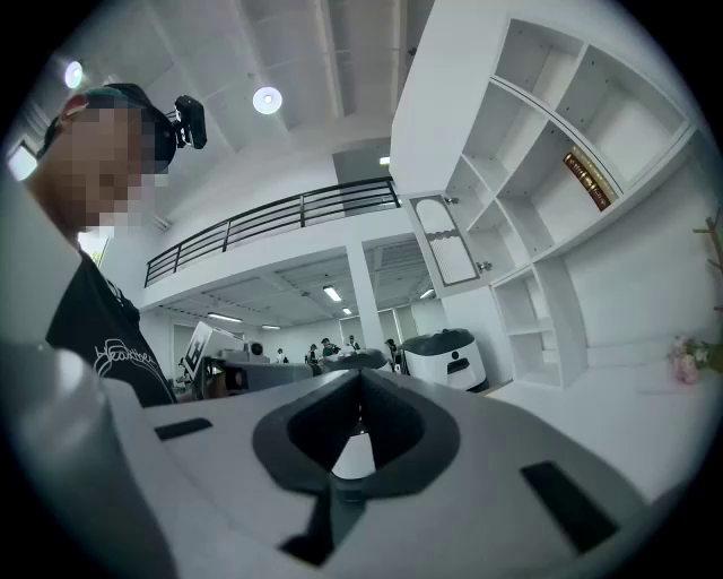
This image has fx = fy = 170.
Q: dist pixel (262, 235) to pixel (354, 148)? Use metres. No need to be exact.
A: 2.71 metres
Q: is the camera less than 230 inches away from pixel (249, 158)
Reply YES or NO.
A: YES
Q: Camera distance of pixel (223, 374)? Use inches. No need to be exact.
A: 6 inches
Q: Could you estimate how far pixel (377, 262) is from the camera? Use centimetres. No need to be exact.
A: 308 centimetres
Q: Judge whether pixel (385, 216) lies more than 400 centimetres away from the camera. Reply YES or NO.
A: NO
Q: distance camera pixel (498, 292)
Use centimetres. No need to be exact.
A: 71 centimetres
